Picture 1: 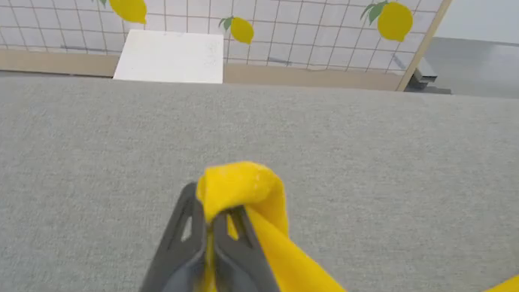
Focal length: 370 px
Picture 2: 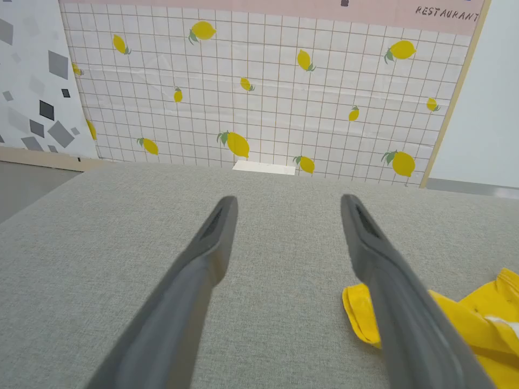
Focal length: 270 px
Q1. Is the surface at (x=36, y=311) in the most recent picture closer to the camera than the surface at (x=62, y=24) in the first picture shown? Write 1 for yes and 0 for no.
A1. 1

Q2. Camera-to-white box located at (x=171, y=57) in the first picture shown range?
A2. 0.773 m

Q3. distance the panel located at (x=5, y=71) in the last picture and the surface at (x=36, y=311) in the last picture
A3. 1.164 m

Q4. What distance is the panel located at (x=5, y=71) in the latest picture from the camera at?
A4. 0.946 m

